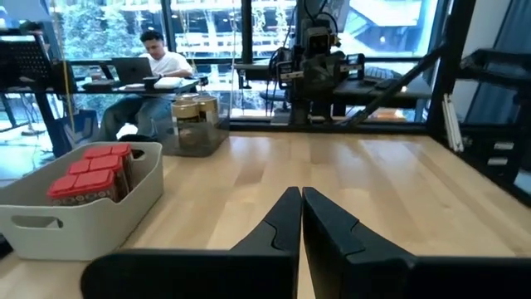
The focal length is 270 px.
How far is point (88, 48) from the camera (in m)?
3.361
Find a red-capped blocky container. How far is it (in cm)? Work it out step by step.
Position in the image: (109, 162)
Edges: (99, 158), (129, 187)
Size in the image = √((129 − 99)² + (187 − 158)²) = 42 px
Real size ≈ 5.8 cm
Distance from the camera = focal length × real size ÷ size in the image = 270 × 5.8 ÷ 42 = 37.3 cm
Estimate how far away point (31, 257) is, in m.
0.312
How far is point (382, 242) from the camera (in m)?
0.063
